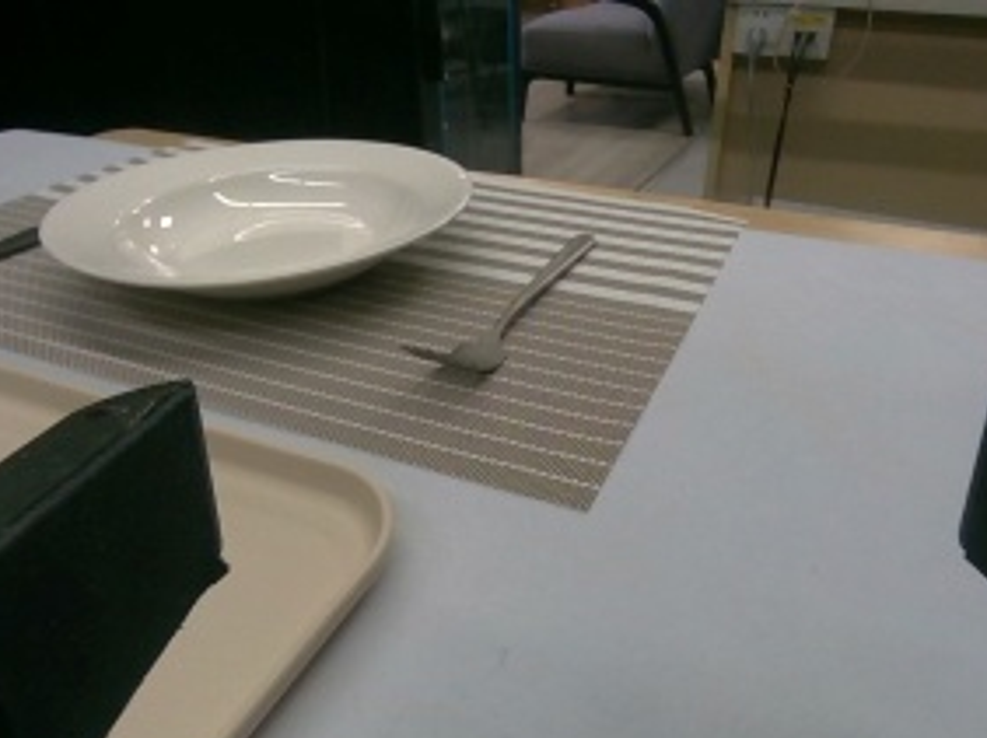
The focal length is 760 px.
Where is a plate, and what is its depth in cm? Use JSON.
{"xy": [253, 218], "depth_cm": 44.4}
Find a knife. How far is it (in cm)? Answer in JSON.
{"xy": [19, 243], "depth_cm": 43.4}
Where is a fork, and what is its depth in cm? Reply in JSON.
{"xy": [477, 358], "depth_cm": 32.4}
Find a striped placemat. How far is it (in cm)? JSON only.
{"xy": [295, 362], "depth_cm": 32.6}
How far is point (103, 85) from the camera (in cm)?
116.5
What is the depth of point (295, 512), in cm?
24.2
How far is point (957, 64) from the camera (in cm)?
129.0
